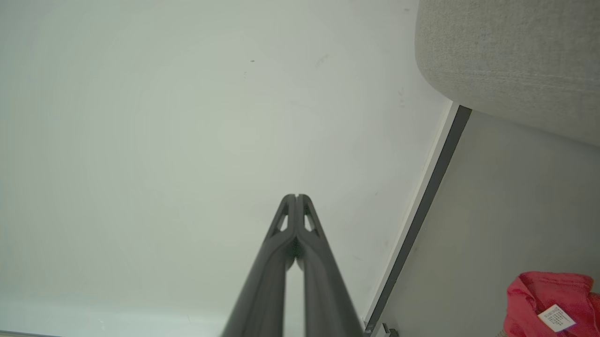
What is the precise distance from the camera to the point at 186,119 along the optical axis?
1.945 feet

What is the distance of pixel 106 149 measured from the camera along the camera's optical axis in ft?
2.016

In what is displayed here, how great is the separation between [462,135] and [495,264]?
0.353 metres

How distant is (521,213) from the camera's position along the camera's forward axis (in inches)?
18.46

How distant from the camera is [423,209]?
76.1 centimetres

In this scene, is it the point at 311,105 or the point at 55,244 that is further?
the point at 55,244

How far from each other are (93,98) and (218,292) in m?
0.764

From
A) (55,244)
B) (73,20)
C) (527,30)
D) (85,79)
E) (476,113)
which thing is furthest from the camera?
(55,244)

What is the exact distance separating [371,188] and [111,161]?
0.762 metres

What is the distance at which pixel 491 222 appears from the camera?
21.21 inches

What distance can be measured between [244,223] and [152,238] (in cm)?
32.2

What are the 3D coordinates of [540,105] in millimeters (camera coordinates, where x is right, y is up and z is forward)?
(211, 72, 189)

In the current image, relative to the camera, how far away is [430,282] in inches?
28.68

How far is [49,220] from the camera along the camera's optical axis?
707mm

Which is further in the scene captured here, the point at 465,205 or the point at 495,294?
the point at 465,205

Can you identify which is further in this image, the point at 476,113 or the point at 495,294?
the point at 476,113

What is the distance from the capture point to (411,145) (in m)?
0.660

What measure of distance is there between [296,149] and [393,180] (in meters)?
0.319

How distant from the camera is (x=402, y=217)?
30.87 inches

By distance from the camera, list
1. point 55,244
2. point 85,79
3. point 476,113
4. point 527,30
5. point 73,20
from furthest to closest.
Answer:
point 55,244 > point 476,113 > point 85,79 > point 73,20 > point 527,30

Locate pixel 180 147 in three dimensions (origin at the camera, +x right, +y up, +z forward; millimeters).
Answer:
(-326, 107, 628)

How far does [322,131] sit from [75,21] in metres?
0.616

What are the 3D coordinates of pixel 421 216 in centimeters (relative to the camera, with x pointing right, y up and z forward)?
(41.5, -10.1, 77.4)
